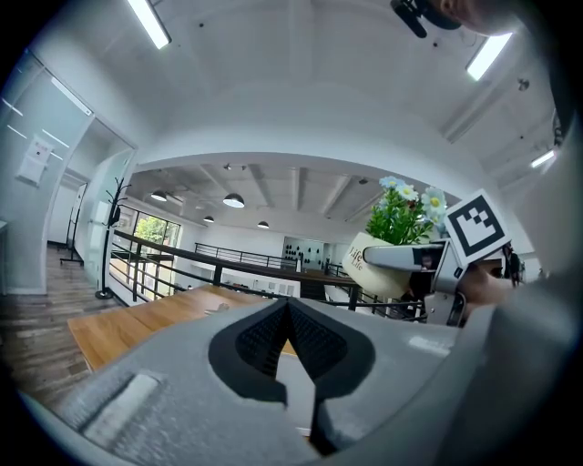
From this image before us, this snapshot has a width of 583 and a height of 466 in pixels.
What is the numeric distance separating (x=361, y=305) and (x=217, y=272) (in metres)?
1.440

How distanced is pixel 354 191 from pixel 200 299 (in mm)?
5328

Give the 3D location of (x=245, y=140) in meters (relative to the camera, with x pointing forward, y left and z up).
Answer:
(1.453, 0.549, 1.105)

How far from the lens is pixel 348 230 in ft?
25.191

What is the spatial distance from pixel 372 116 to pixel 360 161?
3.420ft

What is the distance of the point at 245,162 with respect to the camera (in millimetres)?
1596

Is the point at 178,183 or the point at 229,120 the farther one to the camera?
the point at 178,183

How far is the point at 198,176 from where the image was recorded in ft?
15.186

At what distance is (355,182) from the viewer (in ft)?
13.818

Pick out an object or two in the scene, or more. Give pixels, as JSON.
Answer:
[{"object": "potted flower", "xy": [379, 272]}, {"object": "wooden worktop", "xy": [127, 323]}]

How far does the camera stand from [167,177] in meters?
4.426

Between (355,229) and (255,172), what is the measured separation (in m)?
6.240

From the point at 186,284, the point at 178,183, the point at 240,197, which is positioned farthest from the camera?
the point at 186,284

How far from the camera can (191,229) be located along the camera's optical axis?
7.161m

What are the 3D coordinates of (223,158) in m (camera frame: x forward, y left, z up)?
(1.540, 0.857, 0.928)

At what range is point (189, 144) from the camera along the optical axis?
1.517 m

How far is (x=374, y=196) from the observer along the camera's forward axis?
4682 millimetres

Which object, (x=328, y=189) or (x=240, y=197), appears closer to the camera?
(x=240, y=197)
